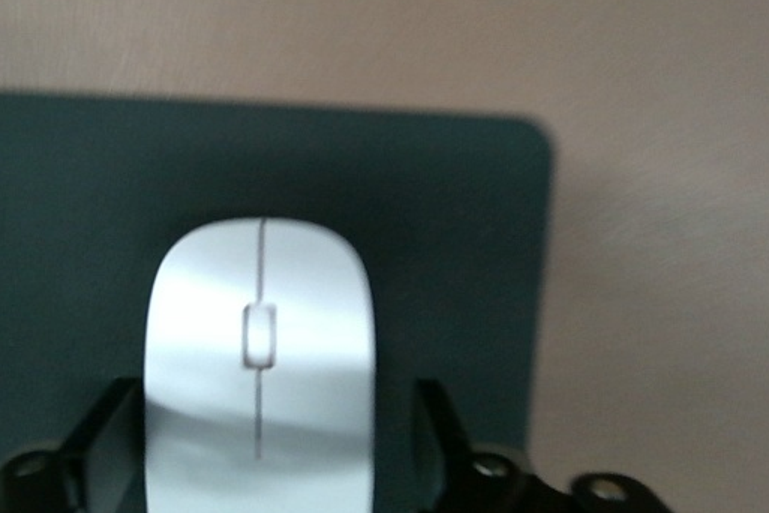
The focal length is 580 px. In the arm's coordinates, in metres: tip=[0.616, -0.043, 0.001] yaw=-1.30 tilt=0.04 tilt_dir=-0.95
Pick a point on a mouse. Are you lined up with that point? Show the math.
Mouse: pixel (260, 362)
Going straight down, the gripper lands at: (277, 422)
Error right in the image ~ -0.004 m
Error up in the image ~ 0.023 m
Image right, in the arm's axes = (cos(yaw), sin(yaw)) = (cos(-1.30), sin(-1.30)) = (0.267, -0.964)
Image up, in the arm's axes = (-sin(yaw), cos(yaw)) = (0.964, 0.267)
Move = error right * image right + error up * image up = -0.004 * (0.267, -0.964) + 0.023 * (0.964, 0.267) = (0.021, 0.010) m
New position = tip + move = (0.616, -0.043) + (0.021, 0.010) = (0.637, -0.033) m
Length of the move = sqrt(0.021**2 + 0.010**2) = 0.023 m
Lined up (within 0.02 m)? 0.023 >= 0.02, so no
